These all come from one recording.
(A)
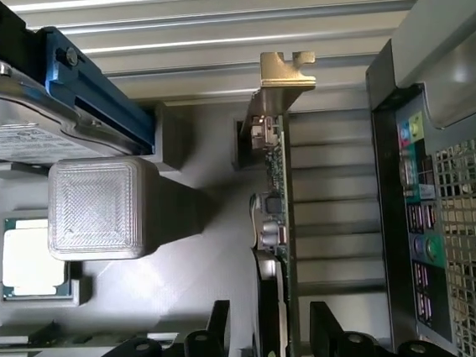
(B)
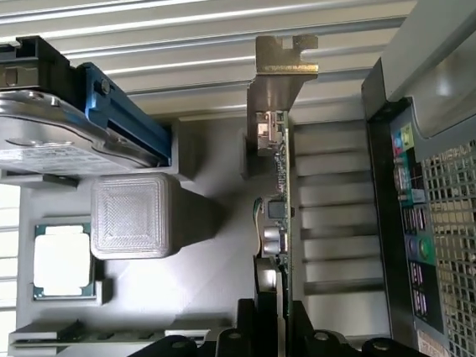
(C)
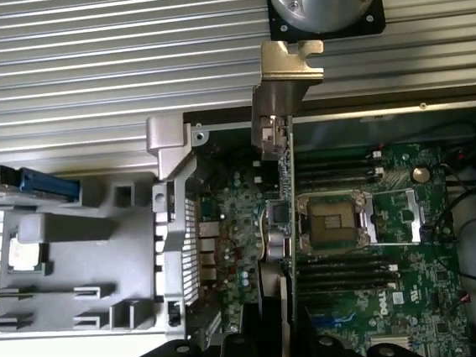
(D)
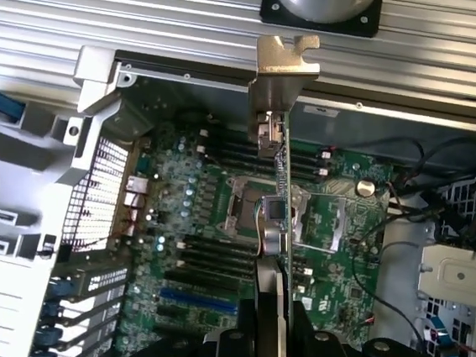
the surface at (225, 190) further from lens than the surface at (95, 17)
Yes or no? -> No.
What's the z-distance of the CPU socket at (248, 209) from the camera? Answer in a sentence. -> In this image, the depth of the CPU socket at (248, 209) is roughly 395 millimeters.
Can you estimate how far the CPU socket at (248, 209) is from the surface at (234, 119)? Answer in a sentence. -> From the surface at (234, 119) to the CPU socket at (248, 209) it is 108 millimeters.
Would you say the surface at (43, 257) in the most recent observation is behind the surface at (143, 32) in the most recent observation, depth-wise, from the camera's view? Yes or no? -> No.
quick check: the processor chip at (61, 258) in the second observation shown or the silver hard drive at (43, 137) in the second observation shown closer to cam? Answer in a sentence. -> Looking at the processor chip at (61, 258) in the second observation shown and the silver hard drive at (43, 137) in the second observation shown, the camera sits closer to the silver hard drive.
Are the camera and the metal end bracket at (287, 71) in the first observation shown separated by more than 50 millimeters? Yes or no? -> Yes.
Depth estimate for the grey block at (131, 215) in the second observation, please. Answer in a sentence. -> In camera coordinates, the grey block at (131, 215) in the second observation has a depth of 111 millimeters.
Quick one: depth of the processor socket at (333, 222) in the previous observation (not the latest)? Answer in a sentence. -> The z-distance from the camera to the processor socket at (333, 222) in the previous observation (not the latest) is 405 millimeters.
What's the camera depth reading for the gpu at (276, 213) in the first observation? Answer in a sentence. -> The gpu at (276, 213) in the first observation is at a depth of 154 millimeters.
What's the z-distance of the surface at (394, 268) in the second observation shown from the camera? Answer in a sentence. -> Along the camera's viewing axis, the surface at (394, 268) in the second observation shown is 221 millimeters out.
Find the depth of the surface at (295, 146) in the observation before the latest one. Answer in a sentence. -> Looking through the camera, the surface at (295, 146) in the observation before the latest one is about 406 millimeters away.
